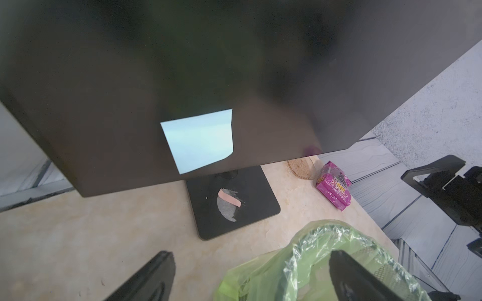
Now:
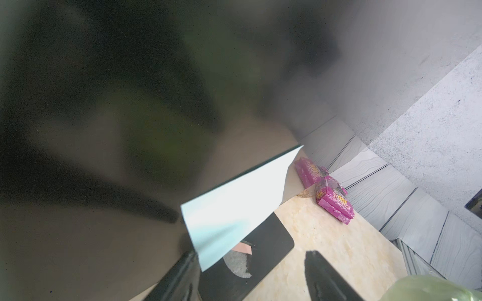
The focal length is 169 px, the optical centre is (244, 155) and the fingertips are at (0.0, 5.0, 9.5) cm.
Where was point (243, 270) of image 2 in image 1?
[230, 215]
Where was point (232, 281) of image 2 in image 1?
[220, 219]
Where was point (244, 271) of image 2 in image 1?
[231, 216]
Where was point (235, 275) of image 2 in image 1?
[223, 217]
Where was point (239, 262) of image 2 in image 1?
[228, 210]
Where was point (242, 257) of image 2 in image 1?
[232, 207]
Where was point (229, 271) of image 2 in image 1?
[220, 213]
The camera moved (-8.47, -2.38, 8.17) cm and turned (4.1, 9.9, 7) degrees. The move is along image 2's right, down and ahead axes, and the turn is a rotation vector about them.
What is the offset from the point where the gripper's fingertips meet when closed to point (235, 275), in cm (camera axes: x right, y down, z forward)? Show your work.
In image 1: (223, 217)
Lens distortion: small
With the camera's turn undone = (223, 217) rotated by (-4.1, -9.9, -7) degrees = (200, 238)
Parallax in y = 238 - 275 = -37 px
Pixels from centre = 238 - 155 = 83 px
Depth = (focal length * move down - pixels from centre * move ahead) / parallax = (169 * (-2.38) - 83 * 8.17) / (-37) = (-402.22 - 678.11) / (-37) = -1080.33 / (-37) = 29.2 cm
Right of the camera ~ -1.6 cm
Down from the camera ~ 19.4 cm
From the fingertips = (right, down, depth) - fingertips = (-1.6, 19.4, 29.2) - (0.0, 5.0, 9.5) = (-1.6, 14.4, 19.7) cm
Between the fingers? no
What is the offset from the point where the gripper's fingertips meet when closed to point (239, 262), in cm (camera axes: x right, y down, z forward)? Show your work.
In image 1: (228, 210)
Lens distortion: small
With the camera's turn undone = (228, 210) rotated by (-4.1, -9.9, -7) degrees = (205, 229)
Parallax in x = 205 - 239 = -34 px
Pixels from centre = 205 - 244 = -39 px
Depth = (focal length * move right - pixels from centre * move ahead) / parallax = (169 * (-8.47) - (-39) * 8.17) / (-34) = (-1431.43 - (-318.63)) / (-34) = -1112.8 / (-34) = 32.7 cm
Right of the camera ~ -1.0 cm
Down from the camera ~ 19.5 cm
From the fingertips = (right, down, depth) - fingertips = (-1.0, 19.5, 32.7) - (0.0, 5.0, 9.5) = (-1.0, 14.5, 23.2) cm
Between the fingers? no
